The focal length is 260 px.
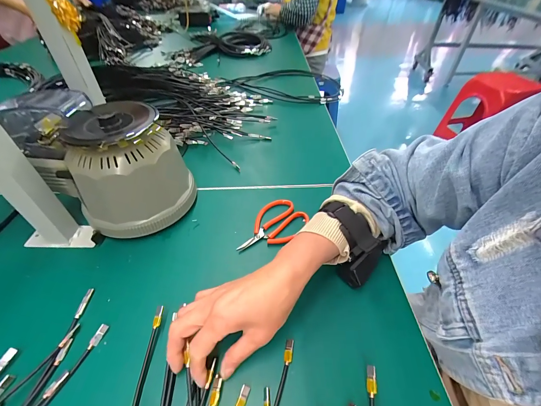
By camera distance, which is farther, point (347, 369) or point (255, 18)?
point (255, 18)

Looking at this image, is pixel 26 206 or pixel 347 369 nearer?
pixel 347 369

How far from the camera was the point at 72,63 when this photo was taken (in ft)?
1.247

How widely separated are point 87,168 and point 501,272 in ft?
1.373

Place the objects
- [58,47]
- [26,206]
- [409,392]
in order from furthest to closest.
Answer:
[58,47], [26,206], [409,392]

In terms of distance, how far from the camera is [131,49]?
3.091 feet

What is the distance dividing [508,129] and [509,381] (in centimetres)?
19.1

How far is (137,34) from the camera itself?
1.170 meters

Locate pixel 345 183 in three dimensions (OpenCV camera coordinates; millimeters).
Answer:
(94, -24, 325)

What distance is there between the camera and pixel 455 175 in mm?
246

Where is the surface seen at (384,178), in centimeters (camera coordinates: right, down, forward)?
(13.3, -2.9, 30.6)

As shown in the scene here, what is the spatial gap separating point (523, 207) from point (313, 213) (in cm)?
39.0

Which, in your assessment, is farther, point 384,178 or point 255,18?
point 255,18

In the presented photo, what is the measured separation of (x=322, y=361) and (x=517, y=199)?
22.7 centimetres

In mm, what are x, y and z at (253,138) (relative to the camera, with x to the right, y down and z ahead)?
(-37, -140, 565)

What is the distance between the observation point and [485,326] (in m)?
0.206

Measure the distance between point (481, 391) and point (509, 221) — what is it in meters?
0.141

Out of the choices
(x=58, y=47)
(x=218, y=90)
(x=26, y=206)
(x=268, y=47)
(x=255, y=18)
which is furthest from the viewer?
(x=255, y=18)

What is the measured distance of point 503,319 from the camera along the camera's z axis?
0.196 meters

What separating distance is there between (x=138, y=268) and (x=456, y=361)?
36.6 cm

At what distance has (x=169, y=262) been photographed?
1.166ft

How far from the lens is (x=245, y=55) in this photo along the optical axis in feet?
3.319

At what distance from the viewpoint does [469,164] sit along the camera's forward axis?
0.239 m
